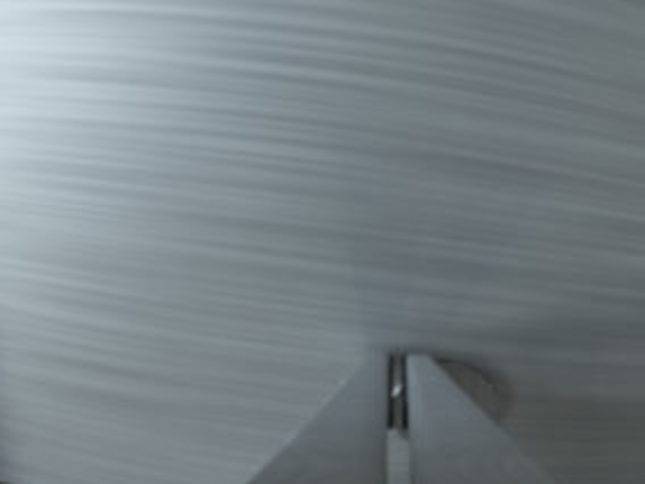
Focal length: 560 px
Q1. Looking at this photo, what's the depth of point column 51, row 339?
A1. 0.117 m

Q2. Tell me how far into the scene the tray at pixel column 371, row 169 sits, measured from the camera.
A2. 0.101 m

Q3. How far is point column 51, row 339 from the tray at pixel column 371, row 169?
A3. 0.081 m

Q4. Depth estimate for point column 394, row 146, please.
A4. 0.100 m

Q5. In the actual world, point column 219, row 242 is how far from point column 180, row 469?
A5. 0.059 m

